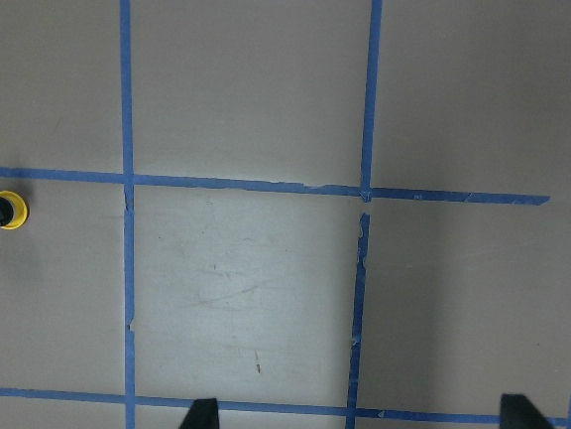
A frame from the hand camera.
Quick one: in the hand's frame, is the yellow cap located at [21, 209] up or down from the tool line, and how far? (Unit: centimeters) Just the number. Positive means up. 5.4
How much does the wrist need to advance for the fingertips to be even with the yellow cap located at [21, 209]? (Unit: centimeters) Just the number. 31.0
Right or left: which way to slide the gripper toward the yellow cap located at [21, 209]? left
